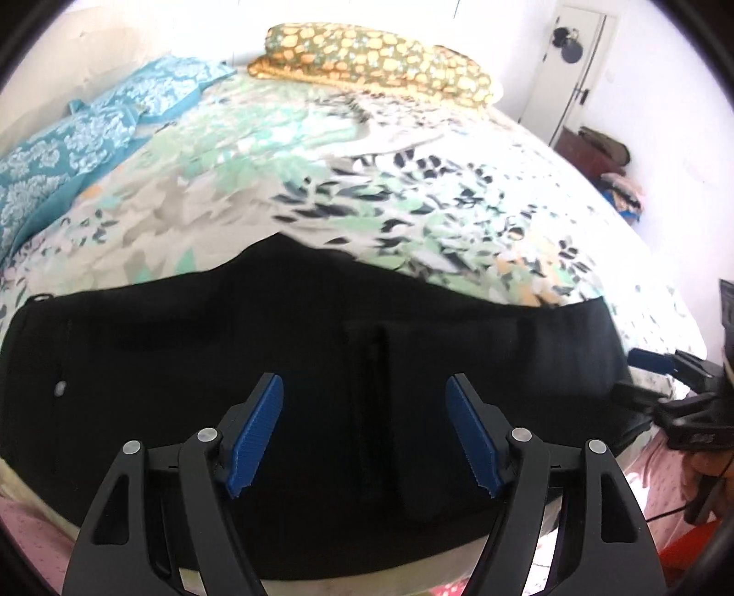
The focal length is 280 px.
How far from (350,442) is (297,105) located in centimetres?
78.5

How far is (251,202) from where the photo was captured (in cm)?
32.0

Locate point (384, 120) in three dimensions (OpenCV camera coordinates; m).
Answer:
(0.053, -0.462, 0.610)

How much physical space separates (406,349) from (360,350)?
0.034 m

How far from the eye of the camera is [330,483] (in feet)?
0.462

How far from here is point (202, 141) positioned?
1.360 feet

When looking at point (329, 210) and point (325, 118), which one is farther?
point (325, 118)

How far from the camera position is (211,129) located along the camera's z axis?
455 mm

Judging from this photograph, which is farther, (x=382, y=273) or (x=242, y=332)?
(x=382, y=273)

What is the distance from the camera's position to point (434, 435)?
0.552 ft

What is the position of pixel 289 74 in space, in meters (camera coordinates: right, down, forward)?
(-0.287, -0.883, 0.804)

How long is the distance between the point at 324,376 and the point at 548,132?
11.124ft

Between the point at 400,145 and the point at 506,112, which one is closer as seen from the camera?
the point at 400,145

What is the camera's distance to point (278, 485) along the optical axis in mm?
134

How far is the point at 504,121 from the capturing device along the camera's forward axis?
1.005 m

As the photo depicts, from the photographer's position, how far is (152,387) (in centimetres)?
15.0

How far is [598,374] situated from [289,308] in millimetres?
314
